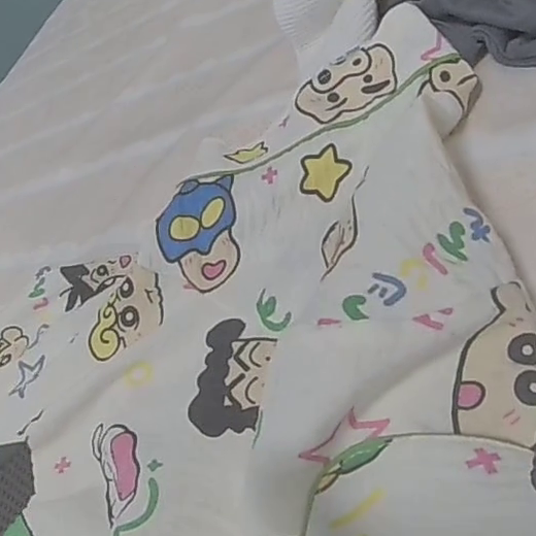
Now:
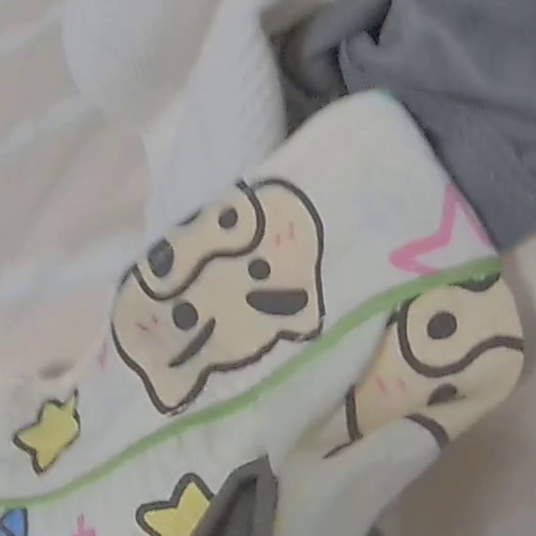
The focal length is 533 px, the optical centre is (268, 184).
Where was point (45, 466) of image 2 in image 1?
[245, 162]
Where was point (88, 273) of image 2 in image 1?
[256, 110]
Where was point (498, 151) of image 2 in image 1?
[454, 31]
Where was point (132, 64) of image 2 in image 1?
[309, 8]
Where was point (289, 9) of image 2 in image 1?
out of view
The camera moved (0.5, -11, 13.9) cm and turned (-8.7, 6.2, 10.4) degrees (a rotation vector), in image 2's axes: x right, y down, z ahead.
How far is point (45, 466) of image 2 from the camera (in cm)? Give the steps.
Same point in image 1: (245, 162)
Lens distortion: too large to triangulate
Estimated depth ≈ 10.5 cm
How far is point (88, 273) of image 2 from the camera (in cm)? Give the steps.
Same point in image 1: (256, 110)
Lens distortion: too large to triangulate
Estimated depth ≈ 15.6 cm
